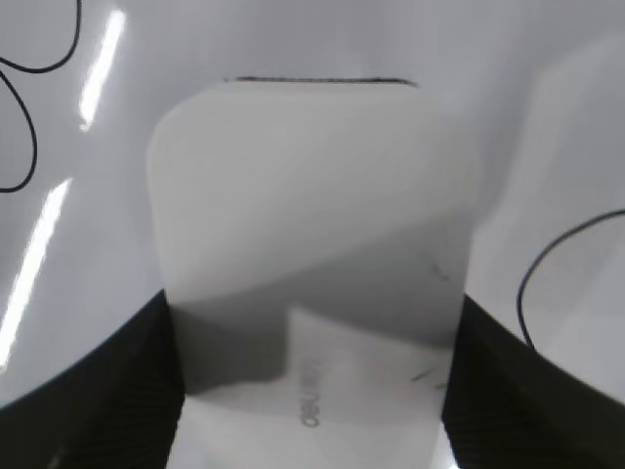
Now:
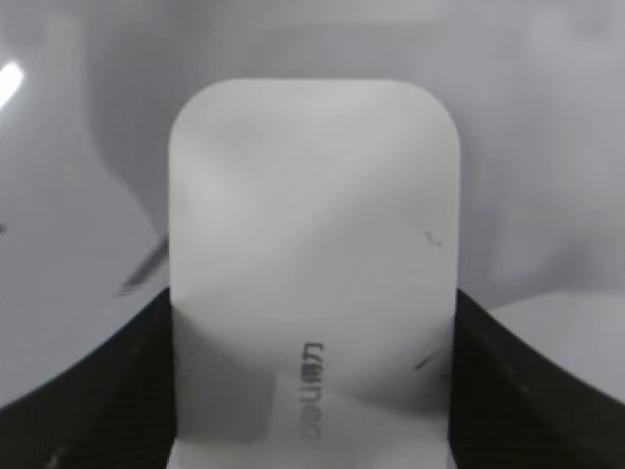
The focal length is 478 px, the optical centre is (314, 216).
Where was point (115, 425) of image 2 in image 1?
on the gripper
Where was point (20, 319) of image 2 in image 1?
out of view
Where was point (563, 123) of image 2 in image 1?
out of view
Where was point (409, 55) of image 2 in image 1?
out of view
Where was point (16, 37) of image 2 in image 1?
out of view
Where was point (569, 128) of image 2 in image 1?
out of view
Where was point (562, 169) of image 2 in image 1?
out of view
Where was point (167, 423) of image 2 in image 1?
on the gripper
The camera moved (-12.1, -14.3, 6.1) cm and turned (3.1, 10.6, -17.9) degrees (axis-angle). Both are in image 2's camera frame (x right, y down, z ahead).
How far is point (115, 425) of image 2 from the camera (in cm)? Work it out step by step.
Match in image 1: it moves with the camera, so can't triangulate
Depth by eye ~ 7.3 cm
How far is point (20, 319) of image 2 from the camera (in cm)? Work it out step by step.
Match in image 1: out of view, so can't triangulate
Depth by eye ~ 13.9 cm
